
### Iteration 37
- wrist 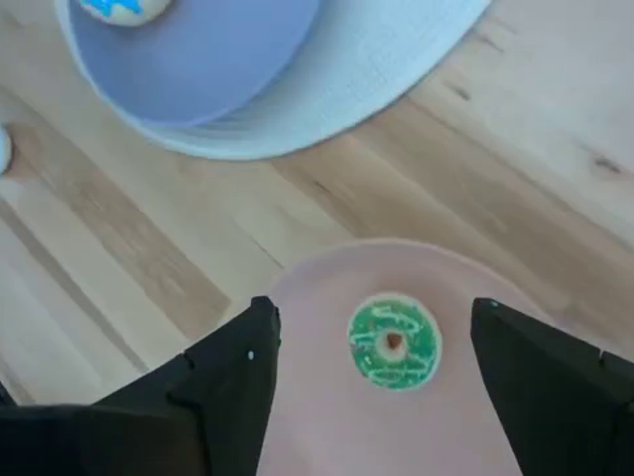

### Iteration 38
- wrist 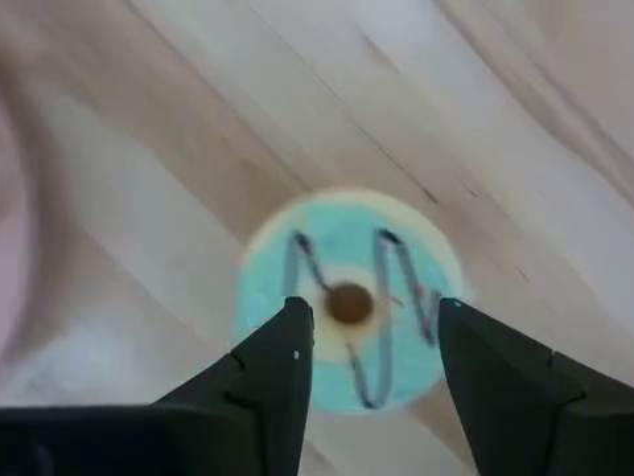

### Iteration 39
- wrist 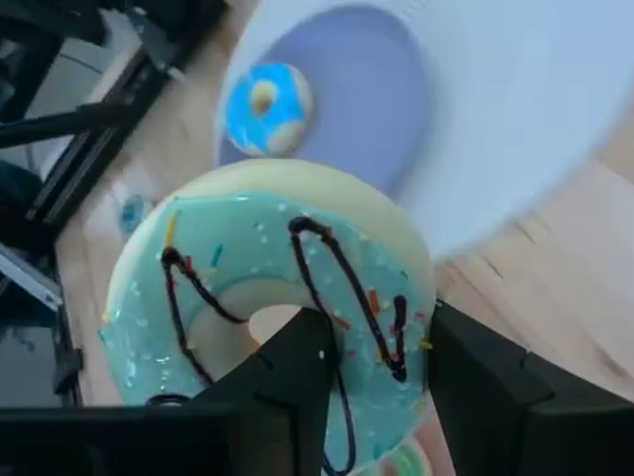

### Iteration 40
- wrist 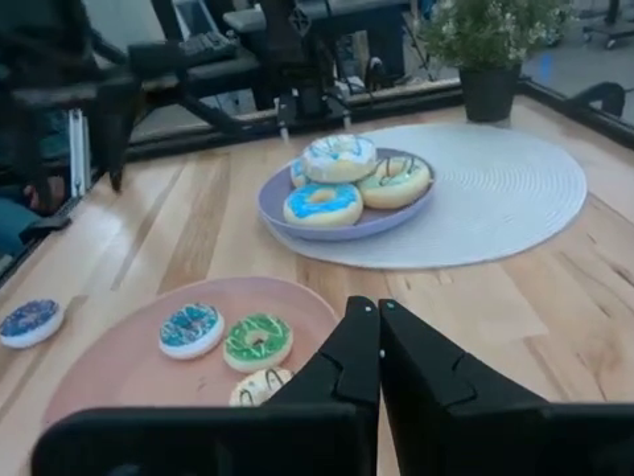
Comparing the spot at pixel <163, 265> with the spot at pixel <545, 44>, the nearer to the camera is the spot at pixel <163, 265>.
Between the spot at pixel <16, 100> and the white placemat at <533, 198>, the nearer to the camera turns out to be the spot at pixel <16, 100>.
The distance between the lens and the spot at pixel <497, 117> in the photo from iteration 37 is 20.8 cm.
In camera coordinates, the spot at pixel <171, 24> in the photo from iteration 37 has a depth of 28.5 cm.
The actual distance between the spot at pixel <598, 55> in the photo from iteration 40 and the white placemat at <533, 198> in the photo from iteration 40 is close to 381.7 cm.
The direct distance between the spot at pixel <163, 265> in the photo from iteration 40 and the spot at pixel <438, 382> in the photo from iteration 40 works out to 42.4 cm.
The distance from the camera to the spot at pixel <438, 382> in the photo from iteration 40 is 6.4 cm.
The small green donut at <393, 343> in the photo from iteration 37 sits 21.5 cm from the camera.
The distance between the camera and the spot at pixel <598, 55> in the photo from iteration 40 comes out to 332.4 cm.
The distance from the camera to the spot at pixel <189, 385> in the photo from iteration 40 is 29.5 cm.
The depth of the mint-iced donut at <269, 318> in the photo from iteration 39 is 10.0 cm.
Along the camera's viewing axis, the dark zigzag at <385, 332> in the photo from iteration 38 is 14.3 cm out.
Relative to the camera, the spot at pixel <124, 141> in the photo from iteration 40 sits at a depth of 33.2 cm.
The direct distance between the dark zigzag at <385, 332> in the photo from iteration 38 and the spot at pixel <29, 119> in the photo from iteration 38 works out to 15.9 cm.
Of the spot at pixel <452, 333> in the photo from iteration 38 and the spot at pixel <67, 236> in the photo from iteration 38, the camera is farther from the spot at pixel <67, 236> in the photo from iteration 38.
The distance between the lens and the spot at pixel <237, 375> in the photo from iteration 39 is 6.8 cm.
